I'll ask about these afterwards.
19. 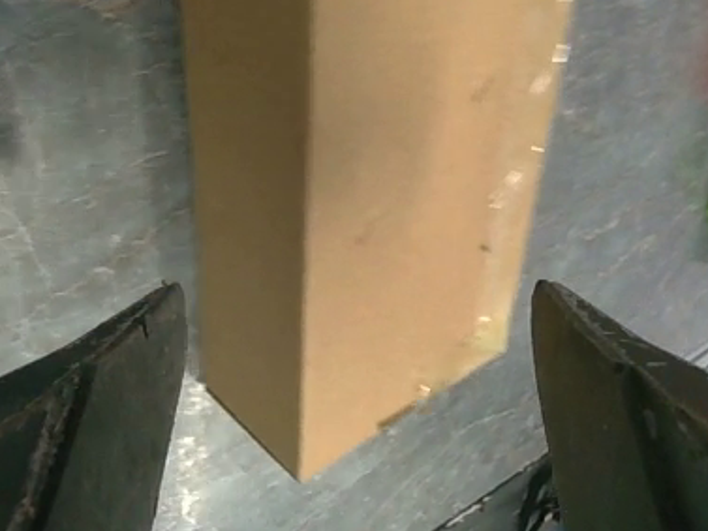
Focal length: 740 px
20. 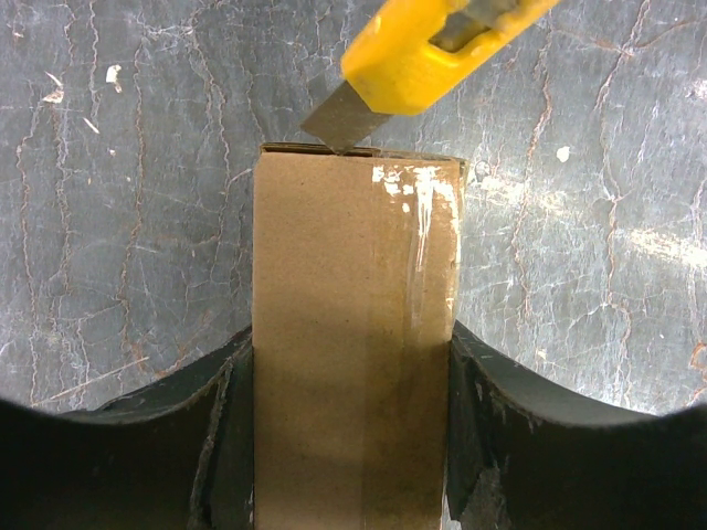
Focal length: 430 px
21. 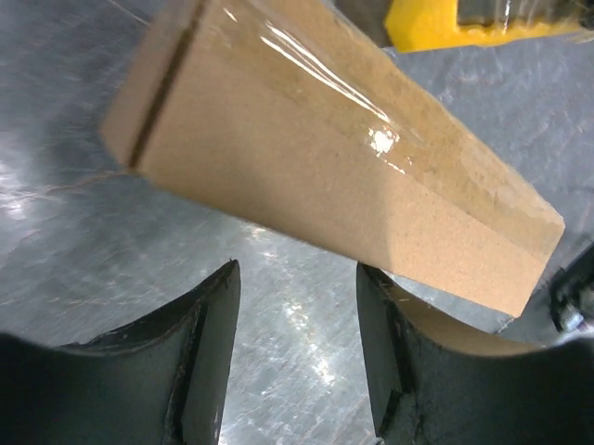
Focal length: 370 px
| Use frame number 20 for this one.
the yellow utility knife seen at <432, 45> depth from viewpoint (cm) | 6.9 |
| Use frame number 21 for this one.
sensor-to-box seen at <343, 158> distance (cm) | 9.1 |
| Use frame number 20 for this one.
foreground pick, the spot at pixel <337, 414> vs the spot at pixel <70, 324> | spot at pixel <337, 414> |
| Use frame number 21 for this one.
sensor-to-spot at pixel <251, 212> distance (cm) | 8.4 |
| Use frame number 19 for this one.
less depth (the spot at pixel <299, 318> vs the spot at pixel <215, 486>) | spot at pixel <299, 318> |
